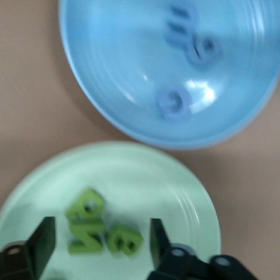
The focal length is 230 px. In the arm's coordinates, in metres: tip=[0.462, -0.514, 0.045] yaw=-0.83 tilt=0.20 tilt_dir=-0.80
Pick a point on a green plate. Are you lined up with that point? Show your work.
Green plate: pixel (163, 179)
Going straight down, the gripper lands at: (95, 212)
Gap right in the picture ≈ 0.065 m
Gap up in the picture ≈ 0.026 m
Picture right, in the arm's axes = (cos(yaw), sin(yaw)) = (cos(-0.83), sin(-0.83)) = (0.675, -0.738)
Picture up, in the arm's axes = (-sin(yaw), cos(yaw)) = (0.738, 0.675)
Move = gap right · picture right + gap up · picture up = 0.065 · (0.675, -0.738) + 0.026 · (0.738, 0.675) = (0.063, -0.030) m
Goal = tip + move = (0.462, -0.514) + (0.063, -0.030) = (0.525, -0.544) m
Length of the move = √(0.063² + (-0.030)²) = 0.070 m
Lined up (within 0.02 m)? 0.070 ≥ 0.02, so no
